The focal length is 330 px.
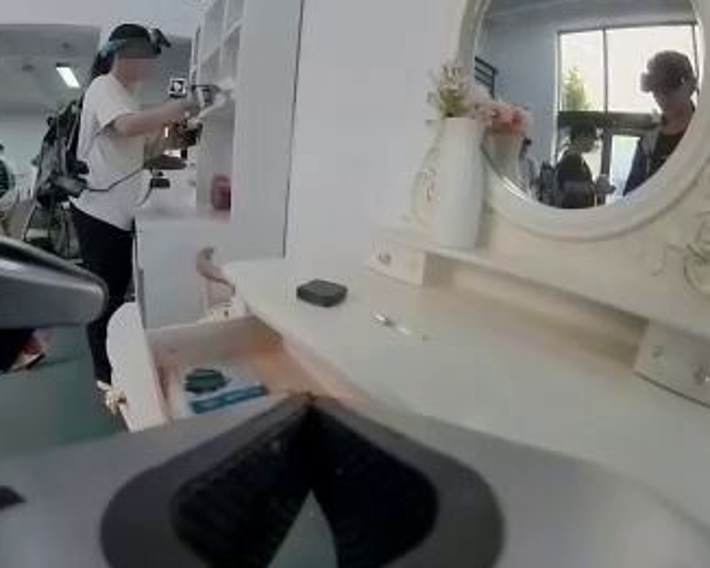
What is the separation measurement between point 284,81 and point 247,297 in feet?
3.428

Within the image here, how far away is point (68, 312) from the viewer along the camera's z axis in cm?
14.8

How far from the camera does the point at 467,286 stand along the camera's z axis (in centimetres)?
67.4

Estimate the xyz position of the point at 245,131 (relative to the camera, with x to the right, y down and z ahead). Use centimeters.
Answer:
(-42.1, -58.4, 113.3)

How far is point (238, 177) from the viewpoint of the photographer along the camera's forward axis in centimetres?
117.8

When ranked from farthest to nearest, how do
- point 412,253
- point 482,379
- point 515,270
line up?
point 412,253
point 515,270
point 482,379

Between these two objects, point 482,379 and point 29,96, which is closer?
point 482,379

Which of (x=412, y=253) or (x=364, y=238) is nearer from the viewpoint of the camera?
(x=412, y=253)

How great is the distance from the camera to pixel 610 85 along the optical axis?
1.409 feet

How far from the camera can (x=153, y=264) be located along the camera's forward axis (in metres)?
1.079

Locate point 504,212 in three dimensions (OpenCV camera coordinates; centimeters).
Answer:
(28.7, -13.1, 59.5)

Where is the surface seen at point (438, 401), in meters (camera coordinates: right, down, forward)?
(0.085, 0.120, 0.328)

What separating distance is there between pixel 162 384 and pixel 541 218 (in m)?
0.706

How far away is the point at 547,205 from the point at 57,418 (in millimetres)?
1721

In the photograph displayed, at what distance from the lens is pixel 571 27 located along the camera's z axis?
0.443 meters

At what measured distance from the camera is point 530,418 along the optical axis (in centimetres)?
30.4

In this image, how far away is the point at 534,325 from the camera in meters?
0.510

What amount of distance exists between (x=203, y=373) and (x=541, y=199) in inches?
26.28

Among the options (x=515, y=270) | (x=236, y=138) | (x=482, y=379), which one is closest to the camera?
(x=482, y=379)

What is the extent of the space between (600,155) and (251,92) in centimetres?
115.7

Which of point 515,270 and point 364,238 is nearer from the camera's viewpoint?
point 515,270

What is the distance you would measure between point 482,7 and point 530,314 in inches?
25.26

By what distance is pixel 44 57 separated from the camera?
2.323 m
